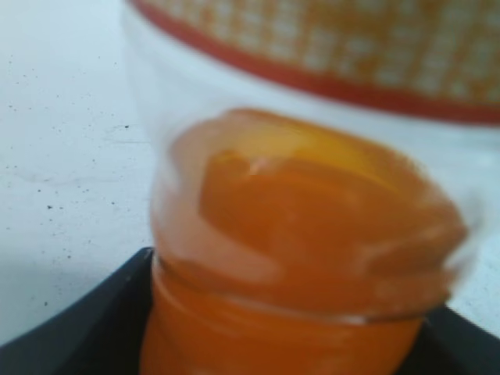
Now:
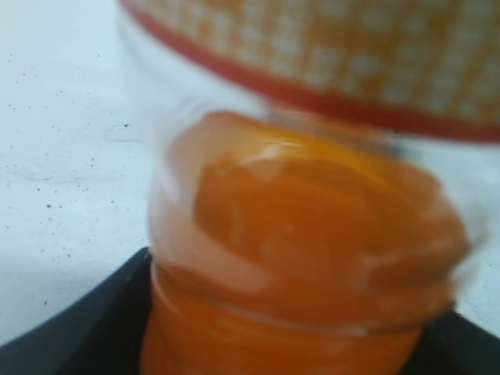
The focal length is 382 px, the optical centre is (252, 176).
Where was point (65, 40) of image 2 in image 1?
[65, 41]
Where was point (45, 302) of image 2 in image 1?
[45, 303]
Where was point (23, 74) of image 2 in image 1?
[24, 75]
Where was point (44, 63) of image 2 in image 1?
[45, 64]
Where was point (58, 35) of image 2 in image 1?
[59, 36]
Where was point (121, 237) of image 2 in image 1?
[122, 238]
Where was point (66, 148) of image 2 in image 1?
[67, 149]
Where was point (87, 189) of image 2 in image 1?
[87, 190]
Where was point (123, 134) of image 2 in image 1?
[124, 135]
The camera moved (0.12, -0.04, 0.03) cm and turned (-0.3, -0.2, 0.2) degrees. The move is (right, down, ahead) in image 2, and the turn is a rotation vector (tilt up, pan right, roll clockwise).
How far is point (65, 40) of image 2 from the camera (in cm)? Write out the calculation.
In image 1: (65, 41)
Lens distortion: small
Corrected for the turn = (65, 41) rotated by (0.3, 0.2, -0.2) degrees = (66, 40)
Shift in x = 66 - 65 = 1 px, too small to triangulate
Depth: about 32.9 cm
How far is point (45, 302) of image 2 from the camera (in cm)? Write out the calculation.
In image 1: (45, 303)
Lens distortion: small
Corrected for the turn = (45, 303) rotated by (0.3, 0.2, -0.2) degrees = (48, 301)
Shift in x = 48 - 45 = 3 px, too small to triangulate
Depth: about 16.3 cm
